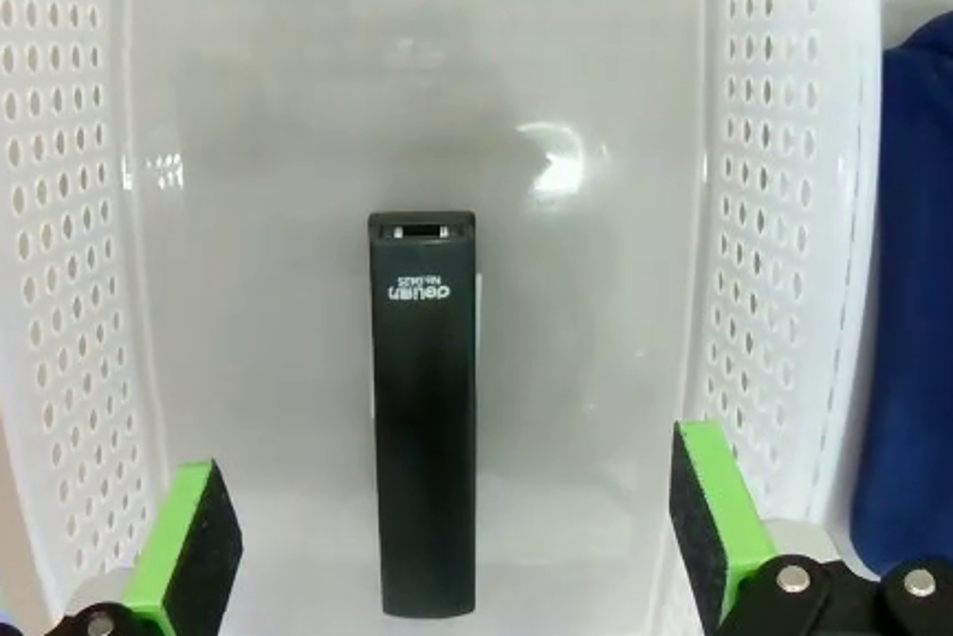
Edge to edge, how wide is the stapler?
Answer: 2.8 cm
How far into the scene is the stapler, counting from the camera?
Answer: 21.4 cm
